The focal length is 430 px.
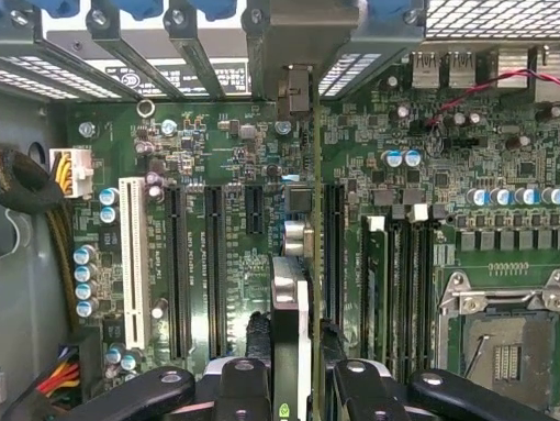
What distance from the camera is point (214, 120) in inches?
8.66

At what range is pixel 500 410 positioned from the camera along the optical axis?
0.087 metres

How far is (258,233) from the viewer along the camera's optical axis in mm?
223

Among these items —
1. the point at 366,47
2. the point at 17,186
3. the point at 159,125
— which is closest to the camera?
the point at 366,47

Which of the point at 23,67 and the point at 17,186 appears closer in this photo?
the point at 23,67

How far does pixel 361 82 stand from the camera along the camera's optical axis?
18.0cm

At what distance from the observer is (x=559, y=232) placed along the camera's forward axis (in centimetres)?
22.8

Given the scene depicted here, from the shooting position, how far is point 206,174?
0.222 m

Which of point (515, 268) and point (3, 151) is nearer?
point (3, 151)

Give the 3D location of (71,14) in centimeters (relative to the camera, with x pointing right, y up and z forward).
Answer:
(-5.3, 5.0, 10.6)

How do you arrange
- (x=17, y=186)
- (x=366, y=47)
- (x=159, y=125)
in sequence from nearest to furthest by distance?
(x=366, y=47) < (x=17, y=186) < (x=159, y=125)

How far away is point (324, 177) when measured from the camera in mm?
227

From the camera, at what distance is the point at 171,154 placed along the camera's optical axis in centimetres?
22.0

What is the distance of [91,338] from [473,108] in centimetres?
22.8

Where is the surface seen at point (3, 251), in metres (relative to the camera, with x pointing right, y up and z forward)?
(-0.114, -0.017, 0.174)

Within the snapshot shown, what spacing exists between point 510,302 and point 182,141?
0.194 metres

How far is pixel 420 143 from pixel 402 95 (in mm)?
27

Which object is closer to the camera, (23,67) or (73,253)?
(23,67)

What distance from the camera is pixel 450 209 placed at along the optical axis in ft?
0.756

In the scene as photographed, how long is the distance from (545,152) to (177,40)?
0.672 feet

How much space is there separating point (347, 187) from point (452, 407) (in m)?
0.146

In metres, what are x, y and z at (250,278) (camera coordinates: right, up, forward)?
(-0.015, -0.036, 0.229)
